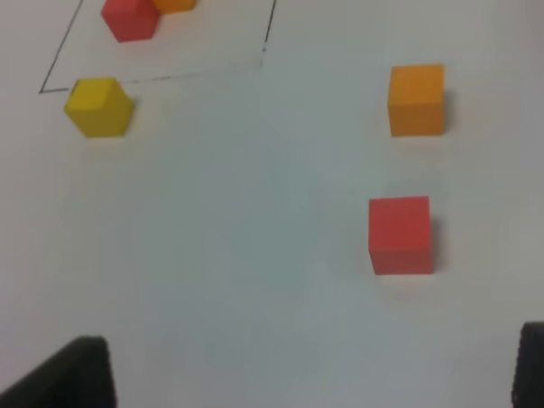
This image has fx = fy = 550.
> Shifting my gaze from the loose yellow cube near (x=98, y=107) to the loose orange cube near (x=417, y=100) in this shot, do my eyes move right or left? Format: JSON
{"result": "right"}
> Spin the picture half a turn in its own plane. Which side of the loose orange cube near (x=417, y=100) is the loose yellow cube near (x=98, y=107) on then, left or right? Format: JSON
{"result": "right"}
